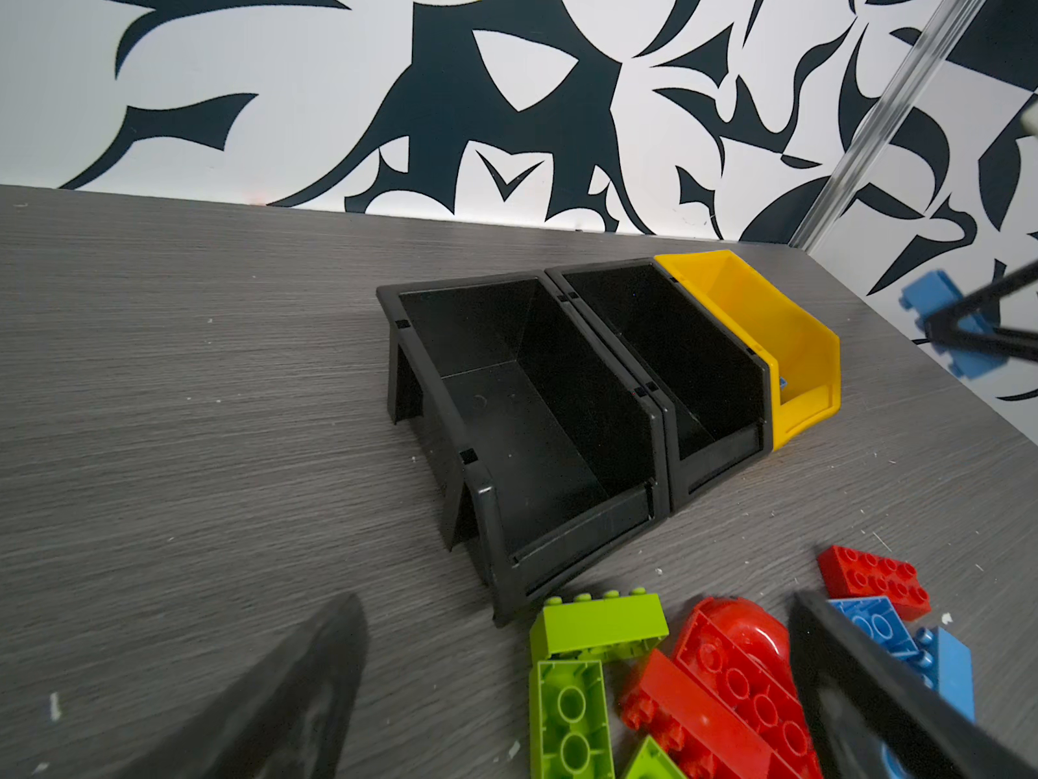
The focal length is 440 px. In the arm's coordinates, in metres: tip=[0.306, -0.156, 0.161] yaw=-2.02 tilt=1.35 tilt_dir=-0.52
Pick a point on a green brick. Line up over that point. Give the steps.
Green brick: pixel (597, 624)
Spot straight below the gripper: (472, 777)
Error right in the image ≈ 0.048 m
Error up in the image ≈ 0.050 m
Image right, in the arm's axes = (cos(yaw), sin(yaw)) = (cos(-2.02), sin(-2.02)) = (-0.434, -0.901)
Image up, in the arm's axes = (-sin(yaw), cos(yaw)) = (0.901, -0.434)
Move = error right × image right + error up × image up = 0.048 × (-0.434, -0.901) + 0.050 × (0.901, -0.434) = (0.024, -0.065) m
New position = tip + move = (0.306, -0.156) + (0.024, -0.065) = (0.330, -0.221) m
Distance to move = √(0.024² + (-0.065)²) = 0.069 m
Lined up to begin with (within 0.02 m)? 0.069 ≥ 0.02, so no
